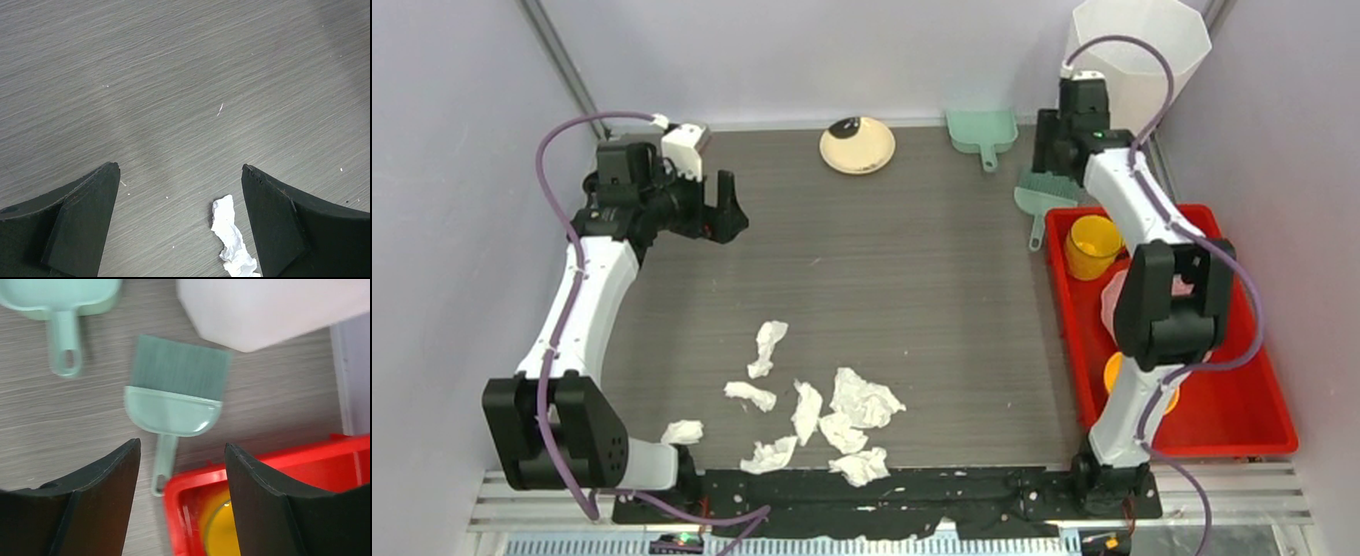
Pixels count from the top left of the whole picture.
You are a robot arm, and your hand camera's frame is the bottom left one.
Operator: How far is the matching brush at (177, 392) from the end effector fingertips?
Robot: 150 mm from the fingertips.
